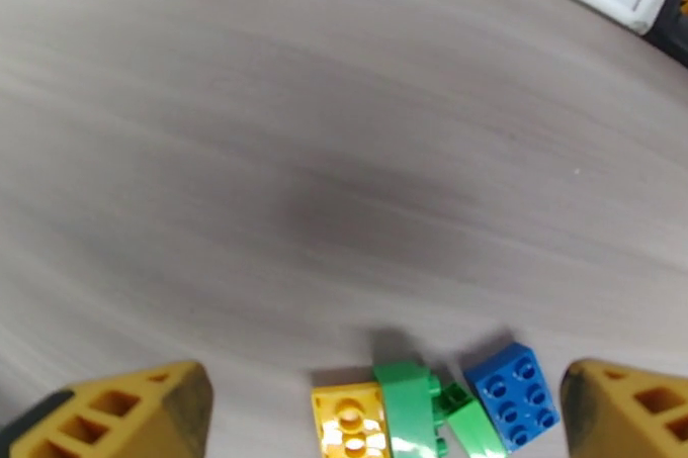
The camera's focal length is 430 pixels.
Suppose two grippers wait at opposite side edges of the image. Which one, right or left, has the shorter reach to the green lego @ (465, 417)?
right
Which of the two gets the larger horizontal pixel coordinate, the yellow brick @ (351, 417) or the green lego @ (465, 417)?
the green lego
